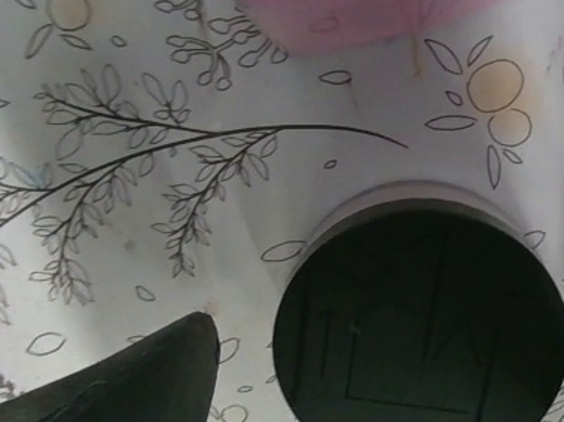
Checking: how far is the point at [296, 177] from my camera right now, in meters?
0.152
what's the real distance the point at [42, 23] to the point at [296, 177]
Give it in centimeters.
6.4
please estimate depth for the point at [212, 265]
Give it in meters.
0.161
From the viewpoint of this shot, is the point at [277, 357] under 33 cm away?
yes
